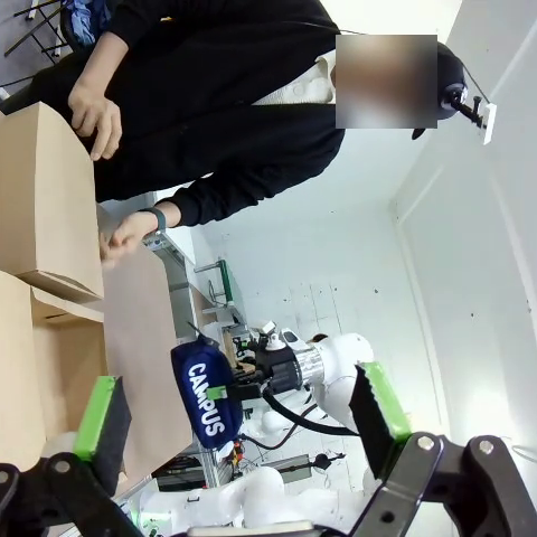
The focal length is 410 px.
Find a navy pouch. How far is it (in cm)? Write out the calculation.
Position in the image: (204, 386)
Endpoints: (182, 401), (228, 385)
Span in pixels = sqrt((228 - 182)^2 + (401 - 385)^2) = 49 px
Actual span ≈ 9.1 cm
Depth = focal length * actual span / span in pixels = 410 * 9.1 / 49 = 76.1 cm
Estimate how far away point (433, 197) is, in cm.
306.4
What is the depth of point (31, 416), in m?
0.349
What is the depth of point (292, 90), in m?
0.735
